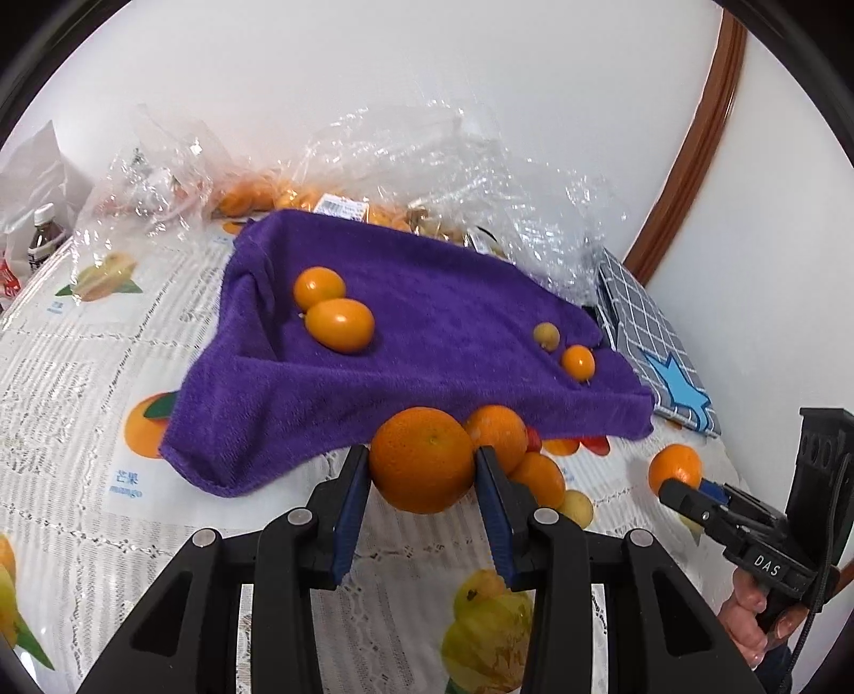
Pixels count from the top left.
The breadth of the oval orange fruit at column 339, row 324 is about 4cm.
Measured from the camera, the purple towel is 12cm away.
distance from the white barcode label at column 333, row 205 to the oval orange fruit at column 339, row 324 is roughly 23cm
